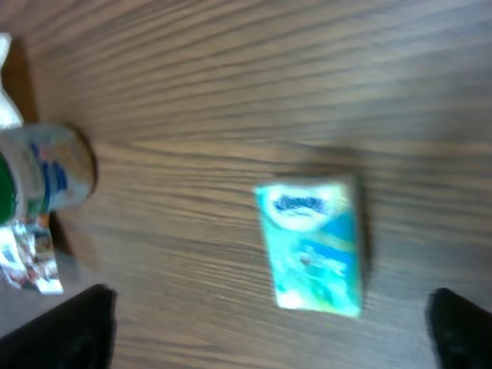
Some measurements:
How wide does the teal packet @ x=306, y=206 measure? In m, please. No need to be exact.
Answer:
0.05 meters, roughly.
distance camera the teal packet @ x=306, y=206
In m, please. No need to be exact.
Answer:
Around 0.17 meters.
